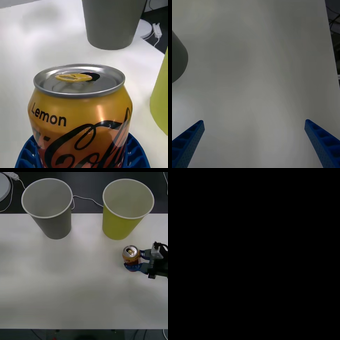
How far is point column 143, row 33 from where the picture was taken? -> Looks like 75.9 inches.
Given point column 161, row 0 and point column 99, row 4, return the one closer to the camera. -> Point column 99, row 4, by the look of it.
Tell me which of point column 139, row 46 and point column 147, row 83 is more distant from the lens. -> Point column 139, row 46 is farther.
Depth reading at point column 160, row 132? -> Around 10.1 inches.
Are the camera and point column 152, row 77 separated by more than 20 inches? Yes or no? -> No.
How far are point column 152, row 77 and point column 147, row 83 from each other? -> They're about 0.9 inches apart.
